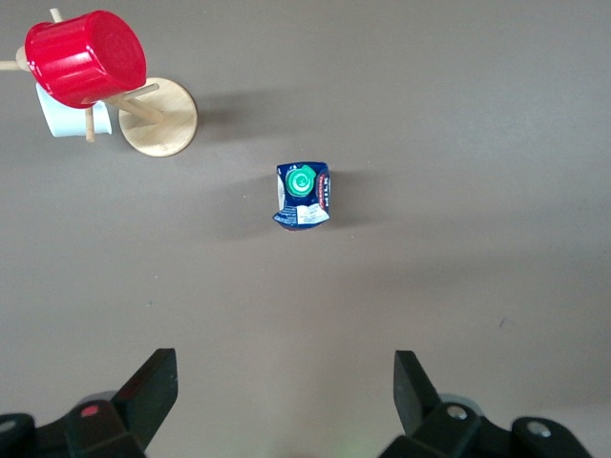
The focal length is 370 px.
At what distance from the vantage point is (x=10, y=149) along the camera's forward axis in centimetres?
61.1

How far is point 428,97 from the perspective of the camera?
0.606 meters

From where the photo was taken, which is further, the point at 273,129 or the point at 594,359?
the point at 594,359

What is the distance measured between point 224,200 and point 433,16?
453mm

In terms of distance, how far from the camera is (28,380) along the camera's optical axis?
2.189 ft

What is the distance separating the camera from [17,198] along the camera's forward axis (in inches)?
24.49

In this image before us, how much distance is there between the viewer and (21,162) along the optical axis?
0.614 metres

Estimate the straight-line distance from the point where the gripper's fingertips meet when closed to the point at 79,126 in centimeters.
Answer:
43.8

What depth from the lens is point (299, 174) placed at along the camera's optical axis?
0.428m

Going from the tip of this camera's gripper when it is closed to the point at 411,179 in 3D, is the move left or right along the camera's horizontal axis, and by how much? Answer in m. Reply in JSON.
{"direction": "right", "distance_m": 0.185}

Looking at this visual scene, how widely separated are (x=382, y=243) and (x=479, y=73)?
0.321m

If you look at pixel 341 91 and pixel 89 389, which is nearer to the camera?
pixel 341 91

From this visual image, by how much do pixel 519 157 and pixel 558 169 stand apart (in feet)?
0.234

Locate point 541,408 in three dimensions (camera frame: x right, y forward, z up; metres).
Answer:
(0.434, 0.682, -0.327)

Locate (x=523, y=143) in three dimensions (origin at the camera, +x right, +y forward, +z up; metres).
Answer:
(0.361, 0.616, 0.150)

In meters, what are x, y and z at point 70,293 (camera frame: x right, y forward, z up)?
(-0.419, 0.646, -0.106)

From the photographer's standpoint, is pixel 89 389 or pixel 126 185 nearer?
pixel 126 185

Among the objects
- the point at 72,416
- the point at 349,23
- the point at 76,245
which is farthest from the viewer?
the point at 76,245

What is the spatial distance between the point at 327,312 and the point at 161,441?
0.399 metres

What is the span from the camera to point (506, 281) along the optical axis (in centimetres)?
64.8

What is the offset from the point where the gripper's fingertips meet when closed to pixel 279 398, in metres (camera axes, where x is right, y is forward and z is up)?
(-0.043, 0.512, -0.241)

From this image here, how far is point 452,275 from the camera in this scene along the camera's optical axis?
646 millimetres

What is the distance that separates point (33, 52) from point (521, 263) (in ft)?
2.371

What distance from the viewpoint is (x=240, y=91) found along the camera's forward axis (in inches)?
23.71

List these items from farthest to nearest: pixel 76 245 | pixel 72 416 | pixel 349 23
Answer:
pixel 76 245 > pixel 349 23 > pixel 72 416

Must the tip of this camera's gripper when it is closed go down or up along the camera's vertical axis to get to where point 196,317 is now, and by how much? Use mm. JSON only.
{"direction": "down", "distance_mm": 87}

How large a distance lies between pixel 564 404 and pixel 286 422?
51.7 centimetres
